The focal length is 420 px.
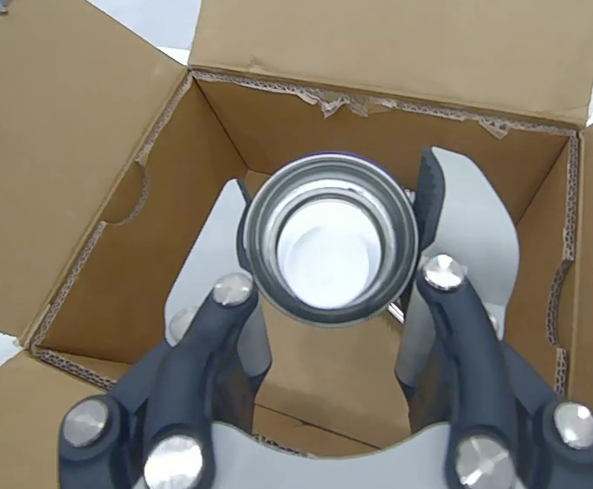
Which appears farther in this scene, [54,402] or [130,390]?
[54,402]

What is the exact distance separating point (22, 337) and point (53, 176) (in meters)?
0.094

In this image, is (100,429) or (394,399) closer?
(100,429)

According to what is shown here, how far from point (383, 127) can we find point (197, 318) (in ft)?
0.887

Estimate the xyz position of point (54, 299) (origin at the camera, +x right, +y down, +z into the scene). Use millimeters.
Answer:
(-144, 34, 273)

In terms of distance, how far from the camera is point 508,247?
0.291 feet

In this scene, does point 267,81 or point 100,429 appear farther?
point 267,81

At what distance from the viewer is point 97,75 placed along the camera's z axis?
0.960 feet

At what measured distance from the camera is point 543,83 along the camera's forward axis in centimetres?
25.0

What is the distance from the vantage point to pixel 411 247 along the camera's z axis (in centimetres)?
9.1

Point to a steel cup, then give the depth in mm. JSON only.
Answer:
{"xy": [318, 262], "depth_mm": 92}

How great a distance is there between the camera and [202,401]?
0.240ft

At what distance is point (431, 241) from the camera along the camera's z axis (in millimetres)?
89

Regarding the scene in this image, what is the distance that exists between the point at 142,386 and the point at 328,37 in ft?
0.913

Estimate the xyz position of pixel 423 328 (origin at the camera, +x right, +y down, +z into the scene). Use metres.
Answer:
(0.025, 0.019, 0.089)

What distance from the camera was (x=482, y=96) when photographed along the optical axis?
0.263 metres

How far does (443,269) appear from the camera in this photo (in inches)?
3.23

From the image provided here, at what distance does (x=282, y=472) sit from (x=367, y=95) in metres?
0.275
